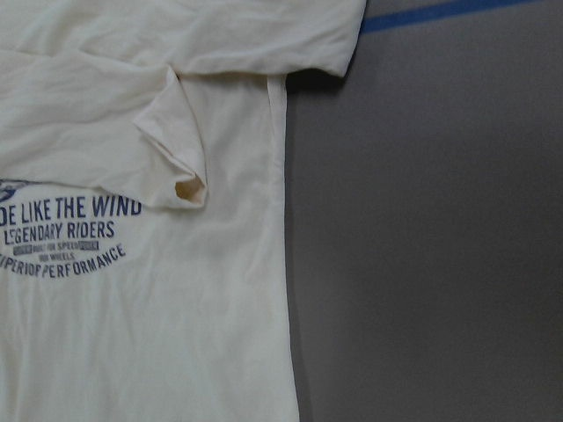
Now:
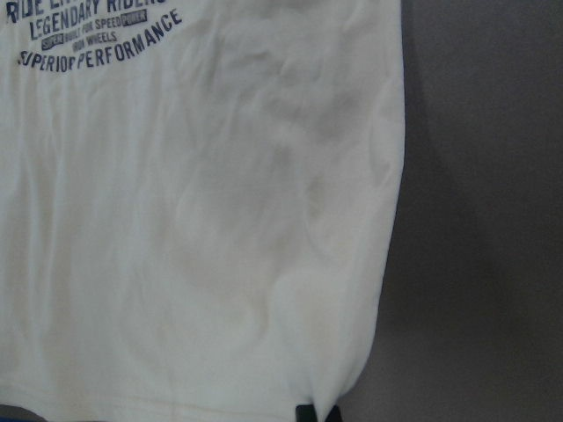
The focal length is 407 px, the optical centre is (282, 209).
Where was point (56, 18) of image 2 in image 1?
[26, 231]
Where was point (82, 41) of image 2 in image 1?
[46, 256]
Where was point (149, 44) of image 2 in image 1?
[100, 266]
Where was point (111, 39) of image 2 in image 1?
[70, 258]
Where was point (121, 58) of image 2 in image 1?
[78, 272]
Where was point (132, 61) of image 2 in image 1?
[86, 276]
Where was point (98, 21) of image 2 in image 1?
[59, 244]
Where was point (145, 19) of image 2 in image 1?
[97, 248]
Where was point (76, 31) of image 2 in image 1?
[42, 246]
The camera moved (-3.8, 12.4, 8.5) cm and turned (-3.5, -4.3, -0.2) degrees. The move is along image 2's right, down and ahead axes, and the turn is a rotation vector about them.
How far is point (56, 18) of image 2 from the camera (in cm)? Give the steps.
Same point in image 1: (26, 231)
Lens distortion: small
With the camera's turn undone = (26, 231) rotated by (3.5, 4.3, 0.2) degrees = (67, 205)
Disparity in y = 205 - 18 = 187 px
Pixels from centre = 205 - 209 = -4 px
Depth = (focal length * move down - pixels from centre * move ahead) / disparity = (407 * 12.4 - (-4) * 8.5) / 187 = (5046.8 - (-34)) / 187 = 5080.8 / 187 = 27.2 cm
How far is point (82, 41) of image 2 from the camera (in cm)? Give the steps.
Same point in image 1: (46, 256)
Lens distortion: small
With the camera's turn undone = (46, 256) rotated by (3.5, 4.3, 0.2) degrees = (86, 229)
Disparity in y = 229 - 41 = 188 px
Pixels from centre = 229 - 209 = 20 px
Depth = (focal length * move down - pixels from centre * move ahead) / disparity = (407 * 12.4 - 20 * 8.5) / 188 = (5046.8 - 170) / 188 = 4876.8 / 188 = 25.9 cm
